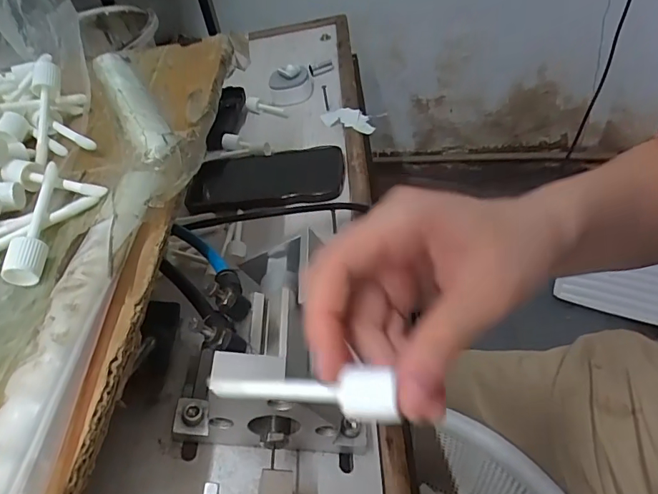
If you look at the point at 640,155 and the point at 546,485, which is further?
the point at 546,485

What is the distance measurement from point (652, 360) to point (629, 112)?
103.0 cm

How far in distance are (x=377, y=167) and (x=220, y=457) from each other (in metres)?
1.390

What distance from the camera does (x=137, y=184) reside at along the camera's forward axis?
10.18 inches

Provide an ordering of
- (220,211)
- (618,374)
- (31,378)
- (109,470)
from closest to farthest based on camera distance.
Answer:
(31,378)
(109,470)
(618,374)
(220,211)

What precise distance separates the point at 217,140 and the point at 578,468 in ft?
1.597

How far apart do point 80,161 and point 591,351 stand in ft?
1.534

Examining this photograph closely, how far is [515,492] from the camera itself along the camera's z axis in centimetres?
45.4

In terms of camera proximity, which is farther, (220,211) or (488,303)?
(220,211)

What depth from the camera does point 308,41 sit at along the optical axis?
2.621 ft

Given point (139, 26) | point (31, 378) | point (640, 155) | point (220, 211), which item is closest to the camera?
point (31, 378)

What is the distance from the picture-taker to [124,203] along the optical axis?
0.809ft

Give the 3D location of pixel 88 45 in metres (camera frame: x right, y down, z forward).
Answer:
(-0.371, -0.310, 0.690)

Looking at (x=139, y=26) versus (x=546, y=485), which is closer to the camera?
(x=546, y=485)

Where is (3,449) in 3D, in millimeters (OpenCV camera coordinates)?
(-116, 72, 158)

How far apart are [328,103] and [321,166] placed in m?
0.117

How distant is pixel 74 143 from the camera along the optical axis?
0.311 metres

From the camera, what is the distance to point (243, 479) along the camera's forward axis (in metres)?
0.252

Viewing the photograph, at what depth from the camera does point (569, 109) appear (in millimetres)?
1299

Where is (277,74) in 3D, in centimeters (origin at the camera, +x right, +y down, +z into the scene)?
(-7.0, -23.1, 62.0)

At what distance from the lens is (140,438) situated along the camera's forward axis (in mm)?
257

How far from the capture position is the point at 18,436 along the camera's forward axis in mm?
161

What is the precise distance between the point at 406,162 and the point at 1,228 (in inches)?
57.64
